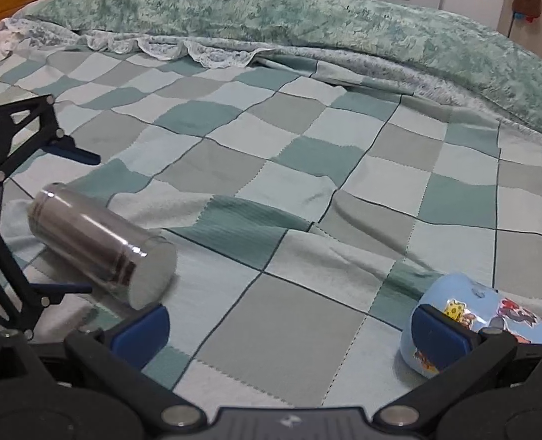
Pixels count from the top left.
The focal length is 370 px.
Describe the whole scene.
A rumpled patchwork-style cloth of green, grey and white checks covers the surface in view. A shiny metal cup lies on its side at the left, and a light blue object with colourful cartoon prints lies at the right. Black gripper parts with blue pads show along the bottom, and another black jaw-like part reaches in from the left.
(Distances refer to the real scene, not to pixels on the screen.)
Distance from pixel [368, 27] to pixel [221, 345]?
70.5 cm
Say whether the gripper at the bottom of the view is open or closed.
The gripper is open, with a wide gap between its two fingers.
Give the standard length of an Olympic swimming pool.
50 metres
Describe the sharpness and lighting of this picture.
The picture is a little soft, with fairly even light and no harsh shadows.
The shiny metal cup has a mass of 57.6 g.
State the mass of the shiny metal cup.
The shiny metal cup has a mass of 57.6 g.
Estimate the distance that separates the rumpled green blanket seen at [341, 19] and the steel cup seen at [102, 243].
69.9 cm
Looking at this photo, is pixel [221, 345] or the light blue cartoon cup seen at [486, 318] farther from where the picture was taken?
pixel [221, 345]
